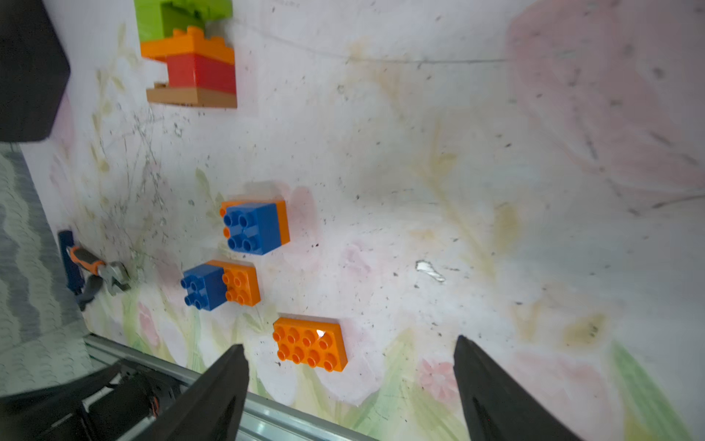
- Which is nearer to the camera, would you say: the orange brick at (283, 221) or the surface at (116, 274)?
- The orange brick at (283, 221) is in front.
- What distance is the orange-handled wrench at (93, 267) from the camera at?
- Around 0.392 meters.
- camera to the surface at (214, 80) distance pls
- The depth is 0.173 meters.
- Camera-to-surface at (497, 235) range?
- Around 0.127 meters.
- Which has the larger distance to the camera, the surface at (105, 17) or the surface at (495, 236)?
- The surface at (105, 17) is farther.
